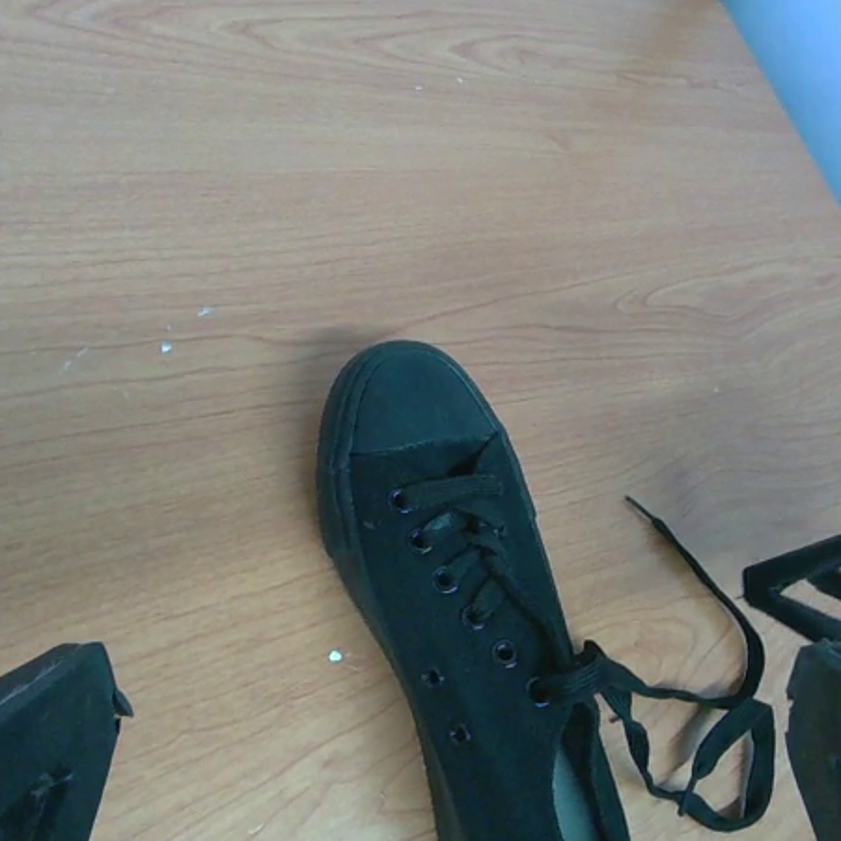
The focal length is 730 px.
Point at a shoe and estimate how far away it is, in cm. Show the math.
Pixel: (429, 534)
Edges: (460, 369), (624, 815)
Span in the image = √((624 − 460)² + (815 − 369)²) = 475 px
Physical span ≈ 18.1 cm
Distance = focal length × physical span / span in the image = 730 × 18.1 / 475 = 27.8 cm
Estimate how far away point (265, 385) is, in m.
0.310
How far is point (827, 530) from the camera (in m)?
0.443
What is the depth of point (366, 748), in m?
0.270
